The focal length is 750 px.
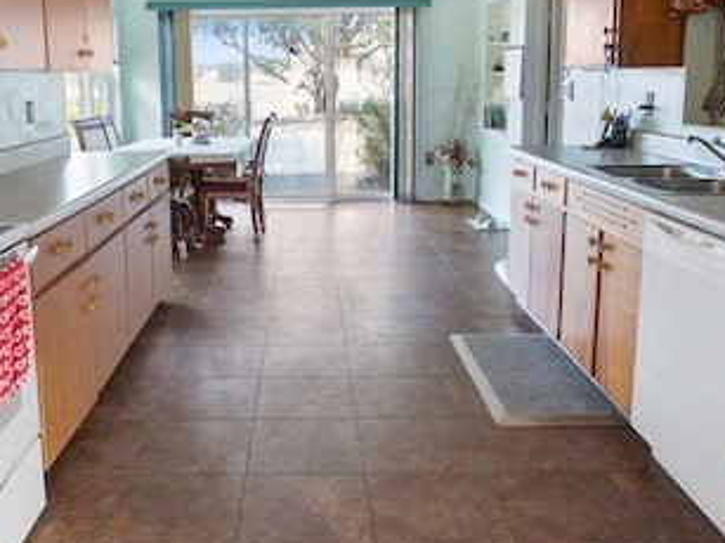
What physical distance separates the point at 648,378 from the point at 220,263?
3310 millimetres

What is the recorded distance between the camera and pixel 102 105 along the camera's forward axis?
7137 millimetres

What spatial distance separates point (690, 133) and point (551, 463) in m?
1.61

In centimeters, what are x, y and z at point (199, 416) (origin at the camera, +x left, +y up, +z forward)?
(63, -55, 288)

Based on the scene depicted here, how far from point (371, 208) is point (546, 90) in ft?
7.14

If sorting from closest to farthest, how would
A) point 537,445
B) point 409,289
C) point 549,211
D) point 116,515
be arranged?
point 116,515
point 537,445
point 549,211
point 409,289

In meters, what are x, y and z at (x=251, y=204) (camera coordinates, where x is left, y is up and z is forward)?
(0.94, 0.57, 6.21)

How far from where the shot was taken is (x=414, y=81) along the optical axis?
24.5 ft

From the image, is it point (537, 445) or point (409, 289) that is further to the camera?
point (409, 289)

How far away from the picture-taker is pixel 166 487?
2.40 meters

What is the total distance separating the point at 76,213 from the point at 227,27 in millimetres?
5518

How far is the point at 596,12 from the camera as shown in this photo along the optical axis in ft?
12.4

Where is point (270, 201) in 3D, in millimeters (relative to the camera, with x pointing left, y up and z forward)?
(969, 736, 7725)

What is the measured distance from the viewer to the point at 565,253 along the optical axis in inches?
129

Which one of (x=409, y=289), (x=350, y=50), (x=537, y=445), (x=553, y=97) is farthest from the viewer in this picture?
(x=350, y=50)

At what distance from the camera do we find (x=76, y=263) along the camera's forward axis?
8.19 feet

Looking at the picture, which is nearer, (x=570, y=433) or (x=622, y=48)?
(x=570, y=433)

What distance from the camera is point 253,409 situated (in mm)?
2948

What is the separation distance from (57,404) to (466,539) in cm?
129

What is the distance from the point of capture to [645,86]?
12.4ft

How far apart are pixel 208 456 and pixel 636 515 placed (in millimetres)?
1343

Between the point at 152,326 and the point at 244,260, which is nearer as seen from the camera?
the point at 152,326

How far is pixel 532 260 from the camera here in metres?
3.73
